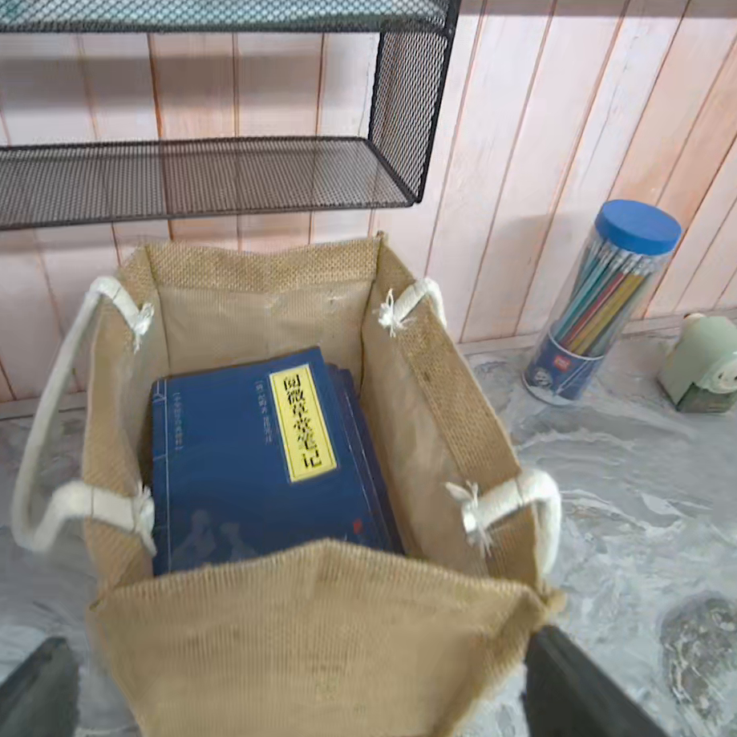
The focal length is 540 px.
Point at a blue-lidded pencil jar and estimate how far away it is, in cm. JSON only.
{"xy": [605, 305], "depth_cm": 50.7}
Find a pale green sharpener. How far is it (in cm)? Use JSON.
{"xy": [713, 365], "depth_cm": 54.8}
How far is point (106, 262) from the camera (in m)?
0.512
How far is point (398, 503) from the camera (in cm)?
31.8
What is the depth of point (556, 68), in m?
0.507
